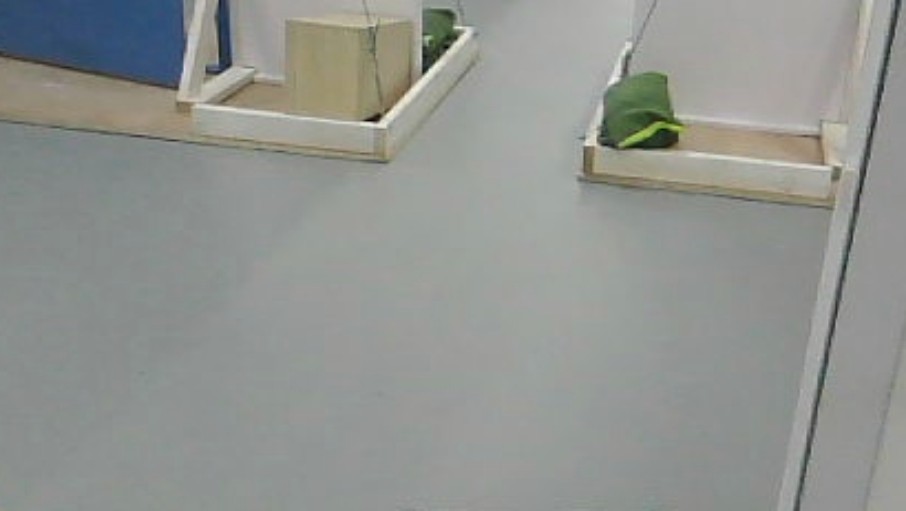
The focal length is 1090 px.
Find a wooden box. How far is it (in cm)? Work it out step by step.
Position in the image: (350, 65)
Endpoints: (352, 16), (352, 120)
Apparent size = 120 − 16 = 104 px
True size ≈ 27.3 cm
Depth = focal length × true size ÷ apparent size = 1090 × 27.3 ÷ 104 = 286.1 cm
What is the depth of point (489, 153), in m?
2.959
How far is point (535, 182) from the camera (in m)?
2.771
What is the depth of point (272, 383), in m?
1.846
